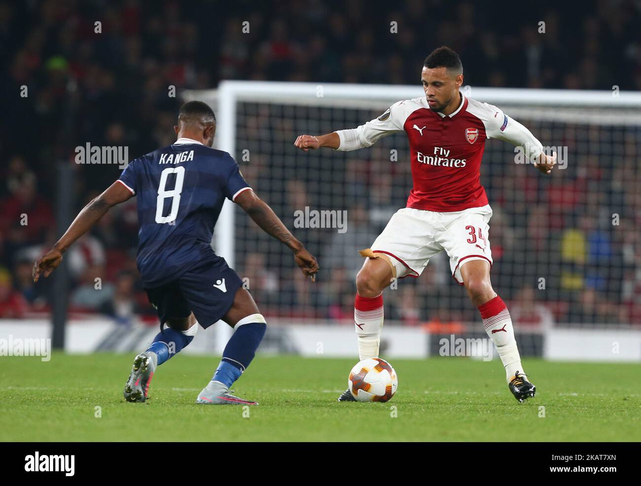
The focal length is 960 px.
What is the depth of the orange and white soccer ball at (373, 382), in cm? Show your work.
Edge pixels: (347, 381), (398, 381)
Actual size ≈ 30.4 cm
Size in the image = 398 − 347 = 51 px
Depth = focal length × actual size ÷ size in the image = 960 × 30.4 ÷ 51 = 572.2 cm
